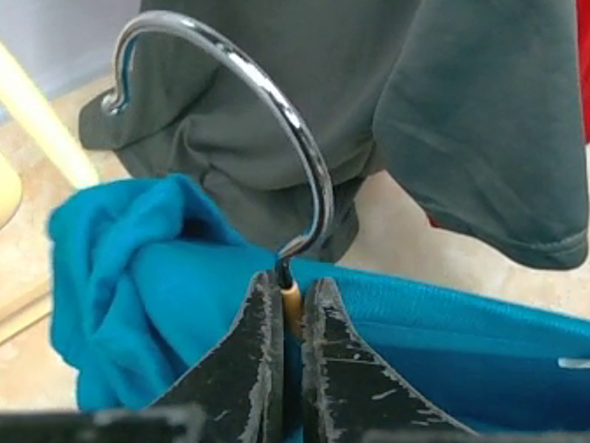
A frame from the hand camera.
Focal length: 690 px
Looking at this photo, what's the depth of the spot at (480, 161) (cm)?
About 34.5 cm.
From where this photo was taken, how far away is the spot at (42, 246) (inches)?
About 26.2 in.
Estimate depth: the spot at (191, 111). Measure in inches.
About 28.0 in.
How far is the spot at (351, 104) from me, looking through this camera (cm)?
About 40.8 cm.
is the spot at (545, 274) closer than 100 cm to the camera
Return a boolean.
True
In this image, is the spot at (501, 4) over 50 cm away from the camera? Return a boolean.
False
